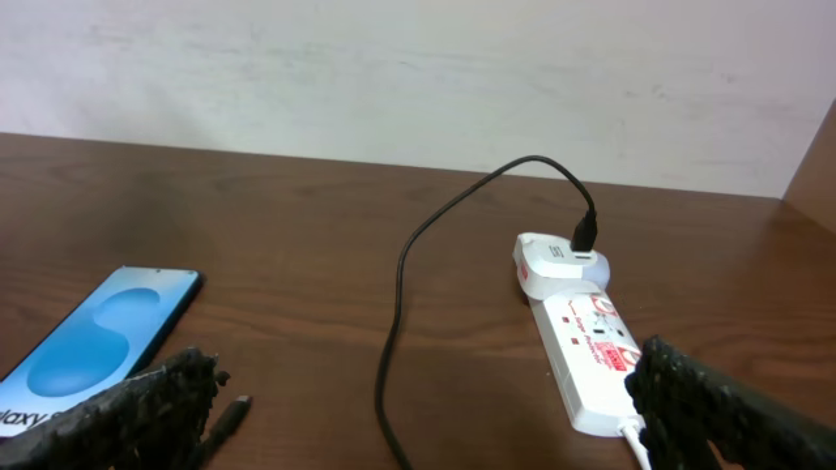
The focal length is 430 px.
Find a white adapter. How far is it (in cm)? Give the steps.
Pixel: (562, 274)
Edges: (545, 344), (620, 317)
Apparent size = √((620 - 545)² + (344 - 317)²) = 80 px
Physical size ≈ 6.4 cm
Depth = focal length × physical size / apparent size = 430 × 6.4 / 80 = 34.4 cm
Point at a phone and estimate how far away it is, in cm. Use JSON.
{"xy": [99, 346], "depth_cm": 28.4}
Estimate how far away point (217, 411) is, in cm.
9.1
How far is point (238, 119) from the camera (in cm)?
57.6
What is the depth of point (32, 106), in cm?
57.3
